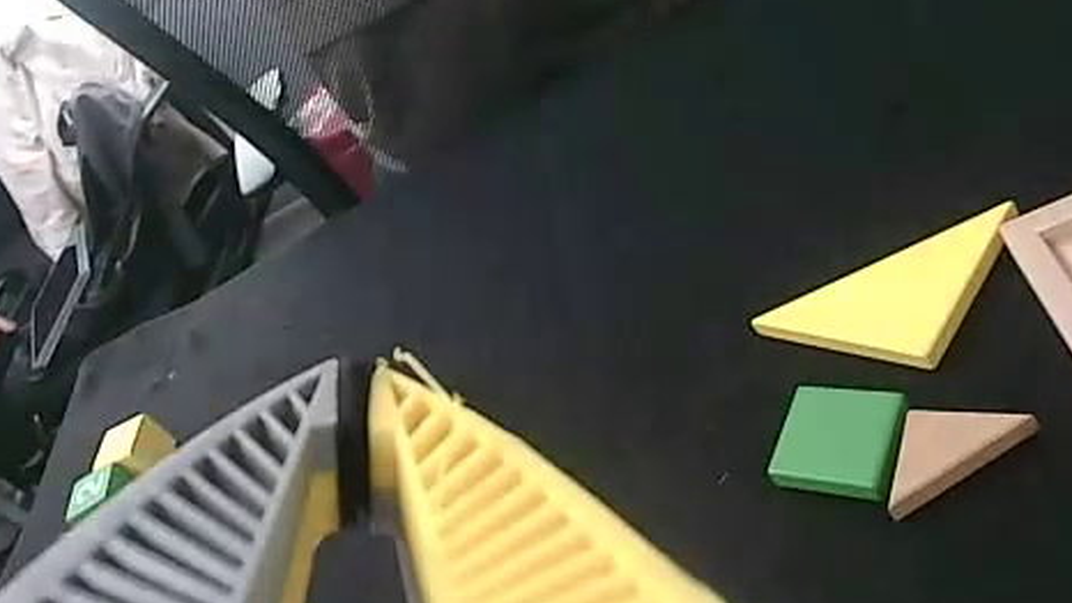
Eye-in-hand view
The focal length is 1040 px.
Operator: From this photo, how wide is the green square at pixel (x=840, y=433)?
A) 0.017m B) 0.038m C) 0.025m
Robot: B) 0.038m
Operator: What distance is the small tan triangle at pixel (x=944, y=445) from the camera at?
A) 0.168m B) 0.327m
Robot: B) 0.327m
